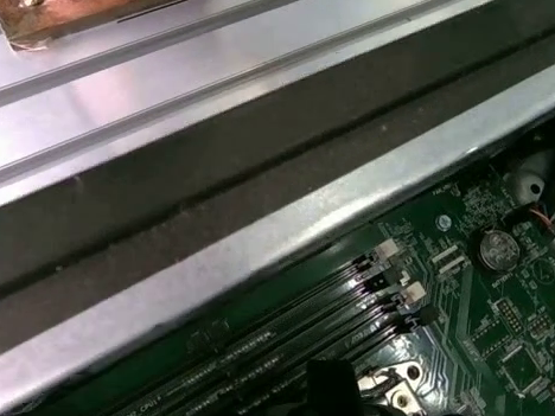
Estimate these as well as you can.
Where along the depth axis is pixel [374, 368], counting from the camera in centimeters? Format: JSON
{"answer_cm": 19.5}
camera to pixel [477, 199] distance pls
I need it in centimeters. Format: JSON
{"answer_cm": 22.8}
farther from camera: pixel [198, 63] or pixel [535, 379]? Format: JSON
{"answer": "pixel [198, 63]"}
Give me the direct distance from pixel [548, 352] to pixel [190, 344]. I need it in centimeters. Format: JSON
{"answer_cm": 16.0}
